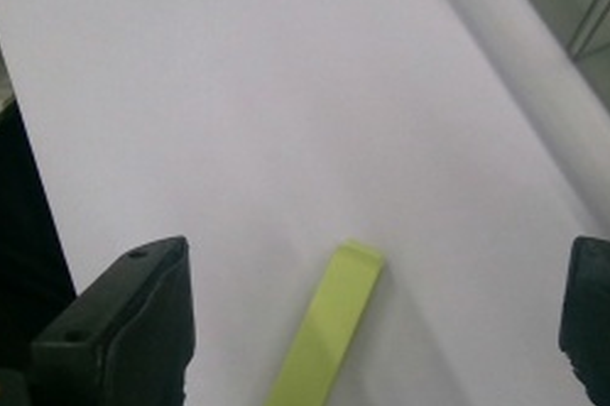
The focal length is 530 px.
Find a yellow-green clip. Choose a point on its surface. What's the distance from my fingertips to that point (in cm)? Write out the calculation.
Where the fingertips would meet: pixel (371, 265), depth ≈ 11.2 cm
Yellow-green clip: pixel (314, 370), depth ≈ 13.1 cm
Ahead = object depth - fingertip depth = 13.1 - 11.2 = 1.9 cm
Right of the fingertips ≈ -1.3 cm
Down from the fingertips ≈ 2.7 cm
Distance = sqrt(ahead^2 + right^2 + down^2) = sqrt(1.9^2 + (-1.3)^2 + 2.7^2) = 3.5 cm
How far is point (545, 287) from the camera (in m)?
0.14
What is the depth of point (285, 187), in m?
0.15
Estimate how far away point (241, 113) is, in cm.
16.2
